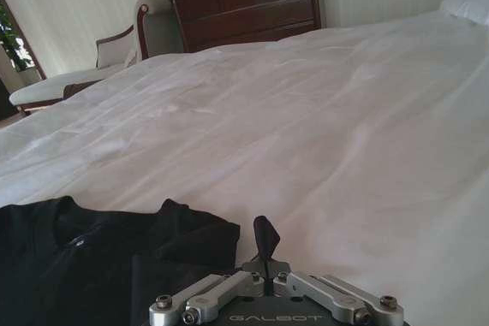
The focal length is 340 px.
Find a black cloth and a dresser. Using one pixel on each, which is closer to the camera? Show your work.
Black cloth: at (72, 275), depth ≈ 30.9 cm
Dresser: at (216, 13), depth ≈ 263.9 cm
Depths: 30.9 < 263.9
Answer: black cloth
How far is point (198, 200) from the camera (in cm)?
38.1
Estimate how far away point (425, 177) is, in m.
0.328
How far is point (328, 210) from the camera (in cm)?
32.5
